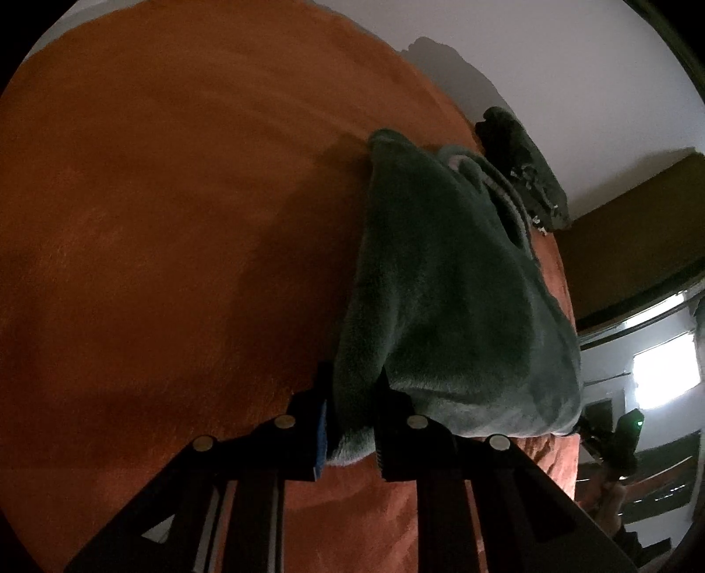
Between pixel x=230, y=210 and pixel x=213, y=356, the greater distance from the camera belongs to pixel x=230, y=210.
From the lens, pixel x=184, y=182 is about 14 cm away.
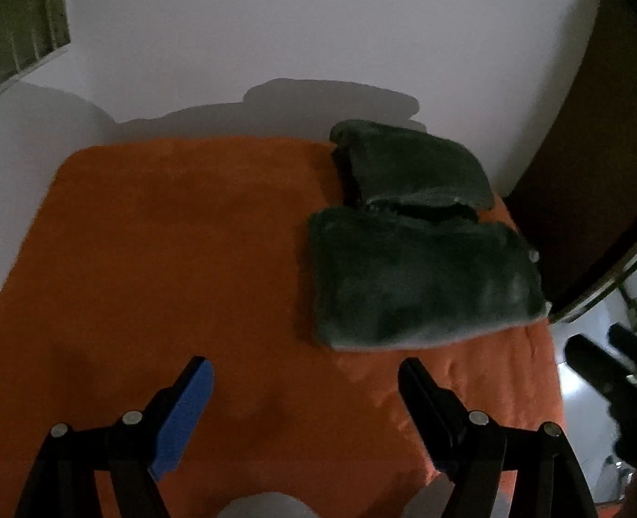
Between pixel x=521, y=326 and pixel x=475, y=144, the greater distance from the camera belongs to pixel x=475, y=144.
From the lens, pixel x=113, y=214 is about 59 cm away.
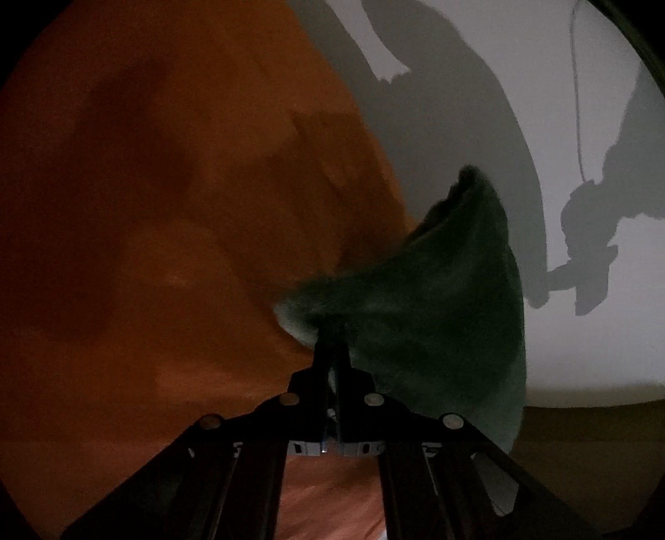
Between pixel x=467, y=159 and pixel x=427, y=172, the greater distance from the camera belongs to pixel x=427, y=172.
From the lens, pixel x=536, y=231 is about 35 cm away.
